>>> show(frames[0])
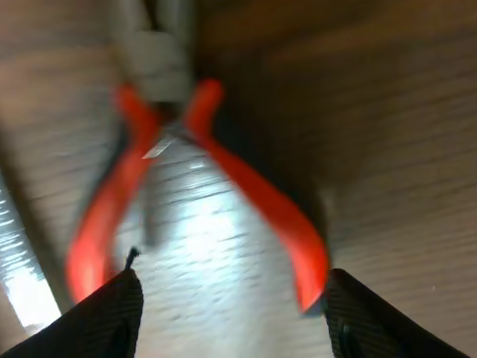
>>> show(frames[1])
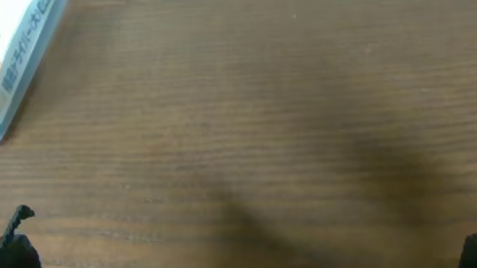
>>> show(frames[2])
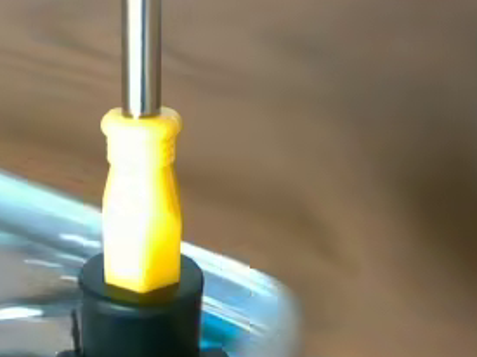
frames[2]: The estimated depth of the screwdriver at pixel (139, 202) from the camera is 7.3cm.
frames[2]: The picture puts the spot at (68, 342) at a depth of 34.6cm.
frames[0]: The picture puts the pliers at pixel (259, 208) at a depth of 8.4cm.
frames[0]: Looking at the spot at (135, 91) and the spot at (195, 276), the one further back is the spot at (195, 276).
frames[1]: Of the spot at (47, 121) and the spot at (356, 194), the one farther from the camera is the spot at (47, 121).
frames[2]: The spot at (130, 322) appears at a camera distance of 7.2cm.
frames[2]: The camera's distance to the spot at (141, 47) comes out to 7.2cm.
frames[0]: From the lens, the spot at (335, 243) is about 10.3cm away.
